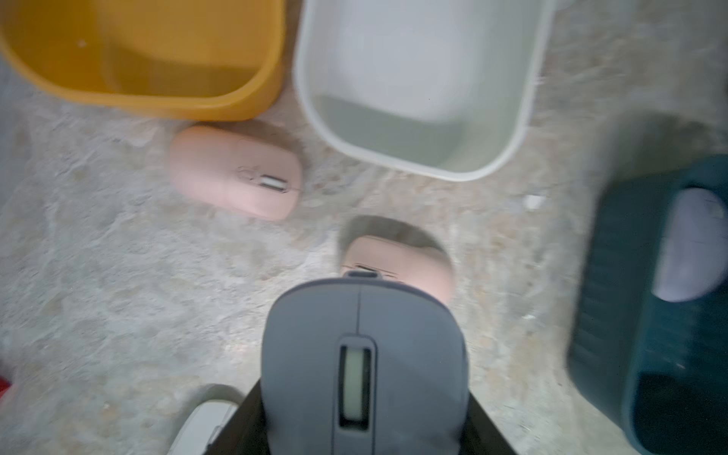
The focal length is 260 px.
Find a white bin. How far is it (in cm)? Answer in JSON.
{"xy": [415, 74], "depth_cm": 23.1}
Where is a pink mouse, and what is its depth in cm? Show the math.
Position in the image: (231, 171)
Endpoints: (170, 151), (299, 192)
Apparent size = √((299 − 170)² + (192 − 151)²) = 135 px
Real size ≈ 10.1 cm
Distance from the camera = focal length × real size ÷ apparent size = 260 × 10.1 ÷ 135 = 19.5 cm
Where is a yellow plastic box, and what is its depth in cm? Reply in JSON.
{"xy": [178, 59], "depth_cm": 20.8}
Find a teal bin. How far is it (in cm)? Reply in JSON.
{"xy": [638, 348], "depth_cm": 20.8}
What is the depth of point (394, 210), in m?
0.240
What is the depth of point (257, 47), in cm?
21.3
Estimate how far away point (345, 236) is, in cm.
23.7
